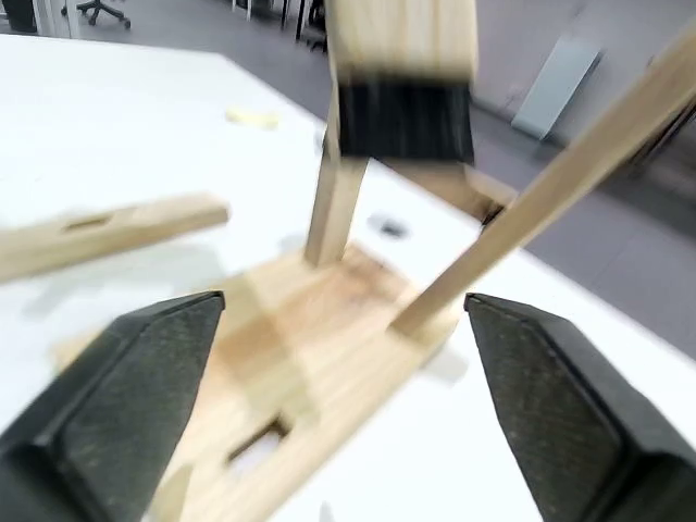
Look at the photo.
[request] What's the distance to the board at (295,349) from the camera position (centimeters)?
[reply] 21.5 cm.
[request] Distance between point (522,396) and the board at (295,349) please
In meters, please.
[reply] 0.161 m.
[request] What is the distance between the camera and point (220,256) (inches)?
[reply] 11.9 in.
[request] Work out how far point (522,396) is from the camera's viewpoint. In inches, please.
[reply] 2.8 in.
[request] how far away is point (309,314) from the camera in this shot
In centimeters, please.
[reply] 23.8 cm.
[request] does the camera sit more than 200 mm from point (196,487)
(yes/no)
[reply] No.
